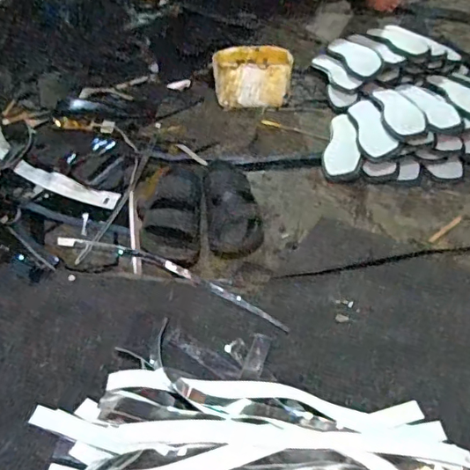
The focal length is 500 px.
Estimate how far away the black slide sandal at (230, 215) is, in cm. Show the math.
Opposite edges: (227, 162), (236, 258)
Physical size ≈ 19.9 cm
Size in the image = √((236 - 227)² + (258 - 162)²) = 96 px
Distance = focal length · physical size / size in the image = 500 · 19.9 / 96 = 103.6 cm
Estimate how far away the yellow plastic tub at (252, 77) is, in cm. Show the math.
Opposite edges: (213, 77), (291, 77)
Physical size ≈ 20.7 cm
Size in the image = 291 - 213 = 78 px
Distance = focal length · physical size / size in the image = 500 · 20.7 / 78 = 132.7 cm
